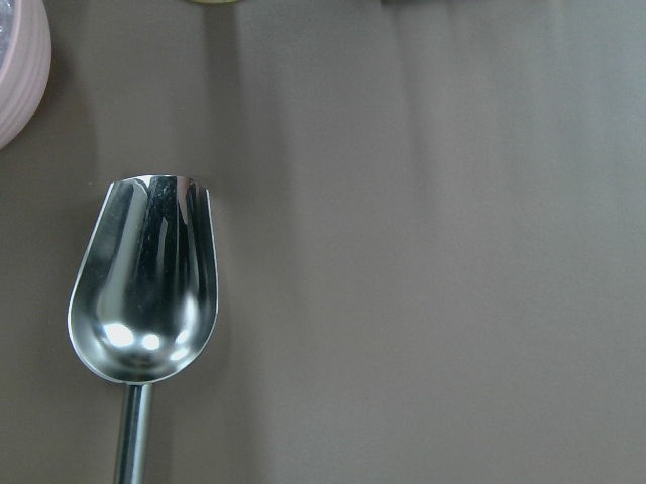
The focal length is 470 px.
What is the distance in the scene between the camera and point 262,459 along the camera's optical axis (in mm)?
346

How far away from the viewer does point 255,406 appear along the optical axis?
348 mm

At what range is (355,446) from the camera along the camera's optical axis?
348 mm

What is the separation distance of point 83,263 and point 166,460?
0.514ft

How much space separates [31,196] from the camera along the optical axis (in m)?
0.355

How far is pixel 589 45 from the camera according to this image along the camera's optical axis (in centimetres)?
36.8

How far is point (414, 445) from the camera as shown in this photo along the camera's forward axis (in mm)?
349

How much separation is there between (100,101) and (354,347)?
0.272 m

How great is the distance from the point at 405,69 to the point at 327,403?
0.866ft

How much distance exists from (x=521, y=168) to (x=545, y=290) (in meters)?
0.096

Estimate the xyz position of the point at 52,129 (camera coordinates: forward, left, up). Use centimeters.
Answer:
(35.8, 20.8, 8.5)

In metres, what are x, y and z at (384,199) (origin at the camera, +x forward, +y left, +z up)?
(0.359, -0.046, 0.032)

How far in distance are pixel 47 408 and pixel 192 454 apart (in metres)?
0.113

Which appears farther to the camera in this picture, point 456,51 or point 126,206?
point 456,51

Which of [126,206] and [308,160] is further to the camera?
[308,160]

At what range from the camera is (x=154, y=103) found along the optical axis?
36.0cm

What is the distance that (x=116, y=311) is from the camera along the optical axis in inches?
12.22

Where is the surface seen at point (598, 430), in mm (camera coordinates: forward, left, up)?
(352, -207, -144)

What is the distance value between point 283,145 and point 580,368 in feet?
0.931

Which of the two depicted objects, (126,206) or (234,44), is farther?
(234,44)

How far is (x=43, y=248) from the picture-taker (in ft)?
1.159
